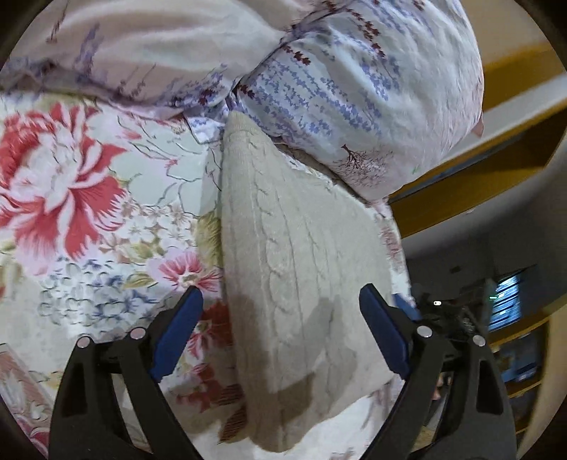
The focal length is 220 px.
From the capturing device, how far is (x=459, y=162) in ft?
1.823

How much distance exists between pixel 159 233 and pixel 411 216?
5.607 feet

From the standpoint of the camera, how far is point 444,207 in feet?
4.141

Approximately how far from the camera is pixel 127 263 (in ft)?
0.305

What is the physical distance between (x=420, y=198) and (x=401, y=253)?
115.9 centimetres

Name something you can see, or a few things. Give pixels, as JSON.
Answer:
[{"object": "beige cable-knit sweater", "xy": [293, 268]}, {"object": "floral bedsheet", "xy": [92, 226]}]

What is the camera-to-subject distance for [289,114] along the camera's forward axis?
0.683ft

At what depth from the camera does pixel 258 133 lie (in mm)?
168

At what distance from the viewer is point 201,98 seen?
15.0 centimetres

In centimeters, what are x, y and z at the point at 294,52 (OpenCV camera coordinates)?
(1.2, -17.8, 16.2)

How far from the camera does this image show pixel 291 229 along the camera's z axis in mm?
136

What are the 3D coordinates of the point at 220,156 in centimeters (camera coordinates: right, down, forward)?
(-5.2, -6.3, 17.0)

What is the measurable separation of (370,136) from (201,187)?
0.223m

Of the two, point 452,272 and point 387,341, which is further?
point 452,272

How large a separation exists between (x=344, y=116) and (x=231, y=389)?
0.921ft

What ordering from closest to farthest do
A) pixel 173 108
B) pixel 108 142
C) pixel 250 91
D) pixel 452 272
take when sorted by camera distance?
pixel 108 142
pixel 173 108
pixel 250 91
pixel 452 272

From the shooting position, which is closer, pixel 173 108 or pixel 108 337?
pixel 108 337

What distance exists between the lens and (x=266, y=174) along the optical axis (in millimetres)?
147
